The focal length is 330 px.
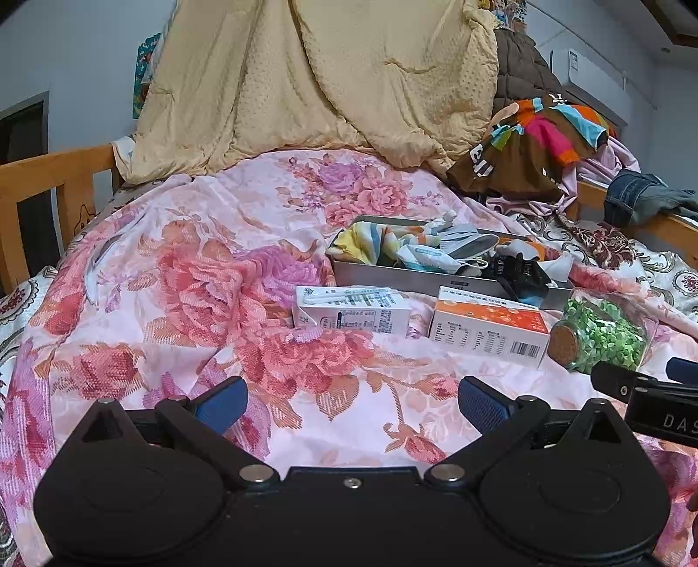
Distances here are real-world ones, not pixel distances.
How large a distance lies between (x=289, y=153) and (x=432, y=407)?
75.5cm

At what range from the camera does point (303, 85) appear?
0.86 meters

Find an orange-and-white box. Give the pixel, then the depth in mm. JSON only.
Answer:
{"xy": [489, 325], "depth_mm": 304}

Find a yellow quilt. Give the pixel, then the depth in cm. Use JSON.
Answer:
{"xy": [314, 83], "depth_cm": 87.8}

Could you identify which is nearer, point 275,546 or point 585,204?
point 275,546

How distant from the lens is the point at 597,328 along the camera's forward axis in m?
0.30

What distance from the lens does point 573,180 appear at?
25.67 inches

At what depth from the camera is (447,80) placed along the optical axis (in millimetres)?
867

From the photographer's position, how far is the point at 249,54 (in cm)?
78.5

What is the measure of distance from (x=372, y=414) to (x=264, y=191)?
0.59 meters

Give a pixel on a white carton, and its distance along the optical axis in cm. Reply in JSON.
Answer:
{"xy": [349, 311], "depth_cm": 30.8}

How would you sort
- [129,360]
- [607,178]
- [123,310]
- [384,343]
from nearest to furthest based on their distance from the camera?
[129,360], [123,310], [384,343], [607,178]

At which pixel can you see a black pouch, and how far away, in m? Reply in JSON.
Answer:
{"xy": [520, 270], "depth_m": 0.393}

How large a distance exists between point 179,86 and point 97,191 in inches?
23.73

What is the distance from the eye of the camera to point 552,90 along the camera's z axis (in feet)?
2.75

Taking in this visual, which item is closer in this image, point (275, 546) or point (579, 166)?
point (275, 546)

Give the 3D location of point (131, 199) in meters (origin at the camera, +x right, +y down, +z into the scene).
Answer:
(-0.437, -0.200, 0.515)

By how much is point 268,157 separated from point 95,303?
2.252ft

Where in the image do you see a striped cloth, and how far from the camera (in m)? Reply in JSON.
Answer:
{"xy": [371, 240], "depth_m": 0.423}

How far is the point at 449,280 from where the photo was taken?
1.319 ft

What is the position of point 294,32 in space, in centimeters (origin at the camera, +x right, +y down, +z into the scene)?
(-20.5, -94.3, 84.2)

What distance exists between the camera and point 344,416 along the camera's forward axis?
20.7 cm

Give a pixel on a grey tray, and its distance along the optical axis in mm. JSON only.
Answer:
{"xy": [391, 272], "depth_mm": 413}
